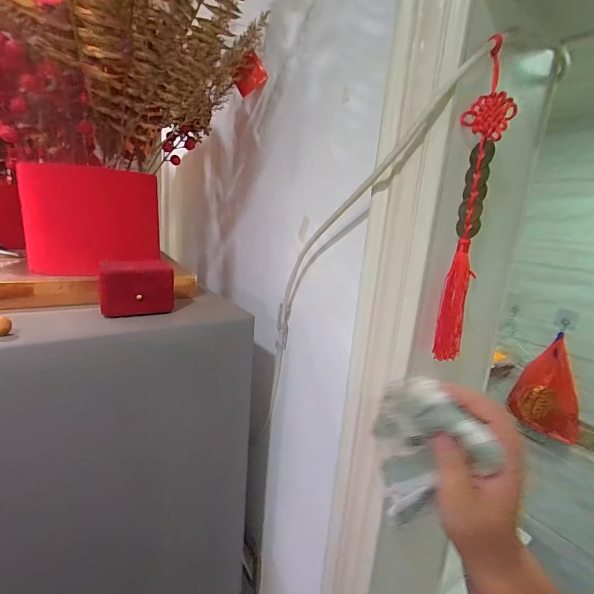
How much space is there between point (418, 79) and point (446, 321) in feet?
0.68

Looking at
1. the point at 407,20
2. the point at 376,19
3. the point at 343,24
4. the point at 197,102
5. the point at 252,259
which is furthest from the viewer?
the point at 252,259

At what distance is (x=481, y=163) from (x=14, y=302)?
489 millimetres

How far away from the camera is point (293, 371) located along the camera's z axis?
492 mm

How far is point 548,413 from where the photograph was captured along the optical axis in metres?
1.14

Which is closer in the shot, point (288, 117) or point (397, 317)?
point (397, 317)

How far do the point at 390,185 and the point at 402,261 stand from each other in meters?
0.07

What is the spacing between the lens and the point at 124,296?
372 millimetres

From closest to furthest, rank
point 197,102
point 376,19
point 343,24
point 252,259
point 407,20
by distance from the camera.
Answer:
point 407,20 → point 376,19 → point 343,24 → point 197,102 → point 252,259

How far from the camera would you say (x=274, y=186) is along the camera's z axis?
1.649 ft

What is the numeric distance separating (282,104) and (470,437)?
44.6cm

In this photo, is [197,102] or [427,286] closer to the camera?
[427,286]

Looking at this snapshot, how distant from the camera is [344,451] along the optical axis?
1.274 feet

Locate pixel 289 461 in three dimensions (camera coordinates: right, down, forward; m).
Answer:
(-0.011, 0.239, 0.509)

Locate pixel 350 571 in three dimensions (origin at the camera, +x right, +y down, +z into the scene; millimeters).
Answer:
(61, 313, 398)

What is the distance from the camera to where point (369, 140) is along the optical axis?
333mm

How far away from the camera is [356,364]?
0.37 metres

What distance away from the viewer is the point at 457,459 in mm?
245

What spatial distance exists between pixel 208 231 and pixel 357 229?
442 mm

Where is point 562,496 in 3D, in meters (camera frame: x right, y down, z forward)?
(0.806, 0.604, 1.059)

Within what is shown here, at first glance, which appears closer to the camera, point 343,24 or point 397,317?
point 397,317

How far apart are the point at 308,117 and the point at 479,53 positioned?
0.667 ft

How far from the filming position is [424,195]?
296 mm
